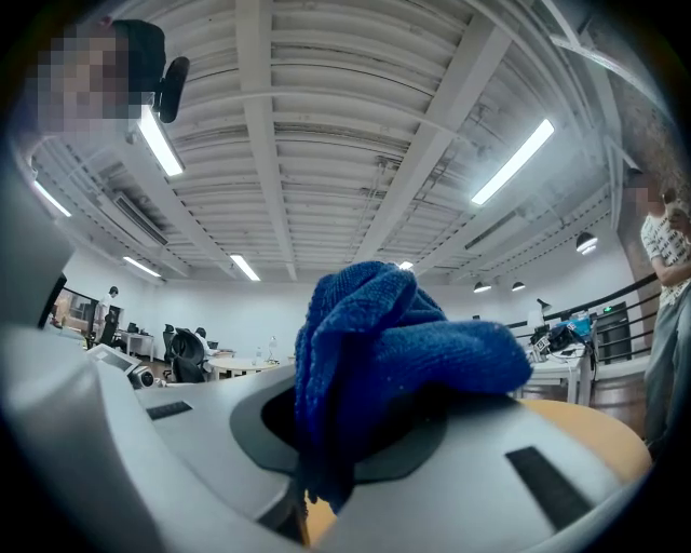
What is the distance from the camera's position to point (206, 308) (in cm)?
323.1

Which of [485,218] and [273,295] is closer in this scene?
[485,218]

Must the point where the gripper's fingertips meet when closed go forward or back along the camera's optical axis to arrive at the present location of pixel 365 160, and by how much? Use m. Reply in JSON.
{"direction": "forward", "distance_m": 1.508}

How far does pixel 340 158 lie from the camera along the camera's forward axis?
1.577 m

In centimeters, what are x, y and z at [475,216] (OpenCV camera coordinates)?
(230.3, -102.2, 232.1)

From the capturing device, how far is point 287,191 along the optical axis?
77.14 inches

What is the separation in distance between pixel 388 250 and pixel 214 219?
3.440m

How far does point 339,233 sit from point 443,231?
2.057 metres

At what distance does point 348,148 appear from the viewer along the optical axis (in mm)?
1472

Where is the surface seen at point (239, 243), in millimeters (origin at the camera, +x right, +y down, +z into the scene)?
(-2155, -640, 2981)

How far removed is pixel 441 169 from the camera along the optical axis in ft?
5.445

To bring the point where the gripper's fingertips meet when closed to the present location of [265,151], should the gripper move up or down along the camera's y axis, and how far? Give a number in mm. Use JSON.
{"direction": "up", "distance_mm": 1217}

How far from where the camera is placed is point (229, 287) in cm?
354.6

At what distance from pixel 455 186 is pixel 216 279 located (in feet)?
17.314

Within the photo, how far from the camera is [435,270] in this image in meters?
4.316

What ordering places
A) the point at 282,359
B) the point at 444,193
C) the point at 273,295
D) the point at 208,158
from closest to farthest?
the point at 208,158, the point at 444,193, the point at 282,359, the point at 273,295

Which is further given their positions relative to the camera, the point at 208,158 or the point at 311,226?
the point at 311,226

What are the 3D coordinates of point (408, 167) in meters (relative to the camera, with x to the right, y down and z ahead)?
(0.699, -1.162, 1.522)

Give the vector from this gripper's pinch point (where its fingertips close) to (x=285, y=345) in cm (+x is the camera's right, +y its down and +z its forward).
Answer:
(-129.3, 150.6, 322.9)

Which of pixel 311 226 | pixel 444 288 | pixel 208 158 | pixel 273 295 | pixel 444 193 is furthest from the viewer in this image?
pixel 444 288

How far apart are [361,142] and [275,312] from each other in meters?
3.596

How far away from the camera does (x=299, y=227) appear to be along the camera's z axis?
2.673 meters

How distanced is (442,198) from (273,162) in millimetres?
2316

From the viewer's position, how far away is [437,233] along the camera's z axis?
2.974 meters

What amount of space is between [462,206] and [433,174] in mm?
975

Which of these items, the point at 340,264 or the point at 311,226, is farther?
the point at 340,264

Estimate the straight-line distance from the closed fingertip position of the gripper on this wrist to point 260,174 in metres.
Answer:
1.961
